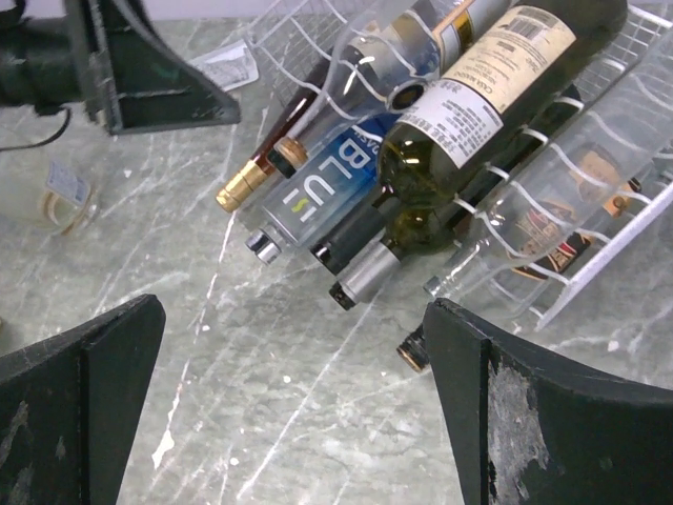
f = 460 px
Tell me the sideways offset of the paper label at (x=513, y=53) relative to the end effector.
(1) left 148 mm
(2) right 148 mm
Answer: 2
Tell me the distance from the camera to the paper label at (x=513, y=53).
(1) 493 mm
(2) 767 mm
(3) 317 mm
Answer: 3
